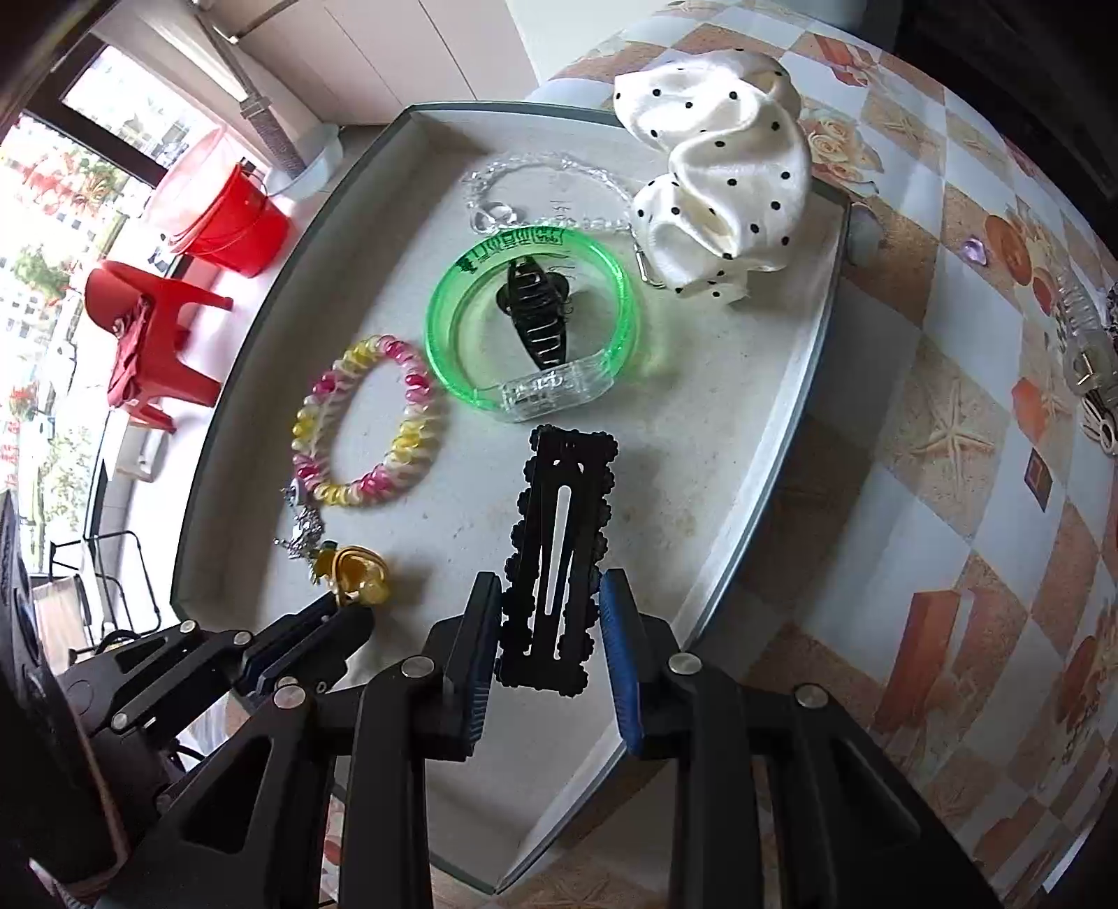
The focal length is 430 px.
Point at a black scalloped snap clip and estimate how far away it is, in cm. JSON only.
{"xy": [562, 531], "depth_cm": 13.2}
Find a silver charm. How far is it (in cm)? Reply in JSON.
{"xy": [301, 531], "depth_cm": 16.7}
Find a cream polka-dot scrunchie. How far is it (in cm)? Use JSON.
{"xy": [720, 146], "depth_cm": 7.7}
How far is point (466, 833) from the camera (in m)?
0.143
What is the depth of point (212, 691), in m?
0.105
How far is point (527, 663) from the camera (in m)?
0.114
